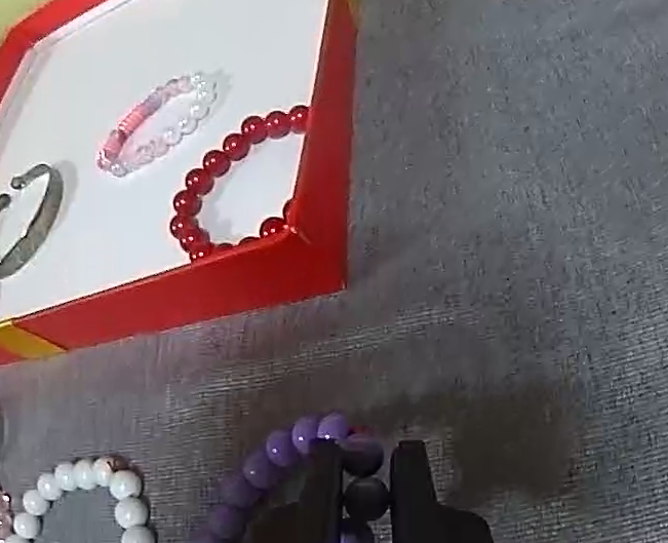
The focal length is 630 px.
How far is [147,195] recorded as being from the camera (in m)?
0.246

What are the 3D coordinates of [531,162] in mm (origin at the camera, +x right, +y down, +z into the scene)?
(59, -33, 181)

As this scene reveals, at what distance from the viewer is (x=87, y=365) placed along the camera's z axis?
0.215 metres

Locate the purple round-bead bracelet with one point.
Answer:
[285,474]

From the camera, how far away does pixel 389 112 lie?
0.714 ft

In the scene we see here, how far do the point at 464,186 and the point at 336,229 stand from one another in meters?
0.041

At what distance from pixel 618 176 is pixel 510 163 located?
33mm

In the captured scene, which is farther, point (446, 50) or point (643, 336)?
point (446, 50)

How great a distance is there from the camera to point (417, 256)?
179mm

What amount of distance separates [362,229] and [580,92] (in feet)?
0.275

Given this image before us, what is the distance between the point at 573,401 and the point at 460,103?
112 millimetres

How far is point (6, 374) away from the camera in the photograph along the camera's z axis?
0.777 feet

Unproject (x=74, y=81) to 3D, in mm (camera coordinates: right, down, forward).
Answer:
(-157, -115, 346)

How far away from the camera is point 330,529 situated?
9.5 centimetres

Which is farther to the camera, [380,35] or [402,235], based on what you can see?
[380,35]

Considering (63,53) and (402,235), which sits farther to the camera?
(63,53)

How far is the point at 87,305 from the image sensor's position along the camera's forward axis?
0.192 metres

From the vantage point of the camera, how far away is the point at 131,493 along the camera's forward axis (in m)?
0.171
